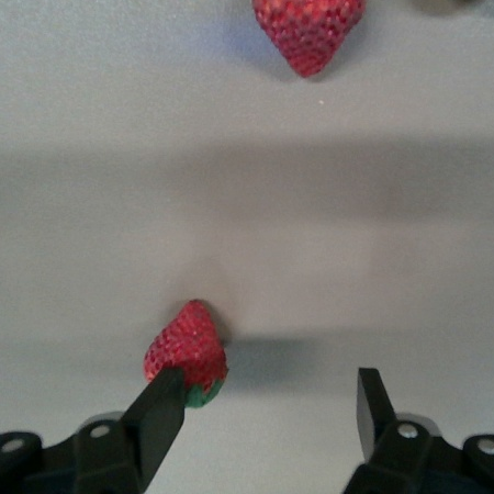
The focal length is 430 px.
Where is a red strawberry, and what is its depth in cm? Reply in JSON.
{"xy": [310, 8], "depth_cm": 11.1}
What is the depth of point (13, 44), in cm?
13.6
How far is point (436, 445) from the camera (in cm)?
11.1
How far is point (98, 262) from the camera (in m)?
0.165
